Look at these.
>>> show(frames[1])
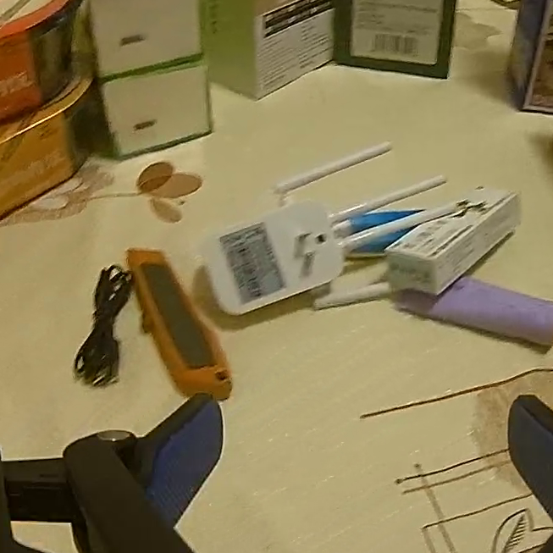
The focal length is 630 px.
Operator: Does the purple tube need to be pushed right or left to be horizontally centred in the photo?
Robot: left
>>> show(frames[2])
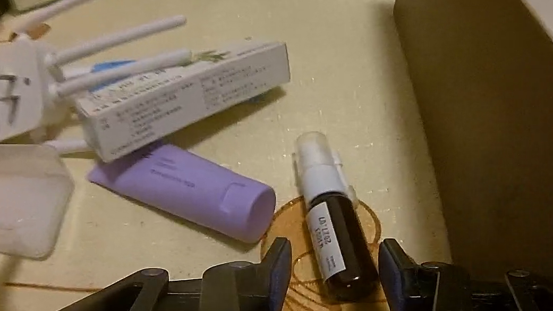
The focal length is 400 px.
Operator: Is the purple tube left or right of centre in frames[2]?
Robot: left
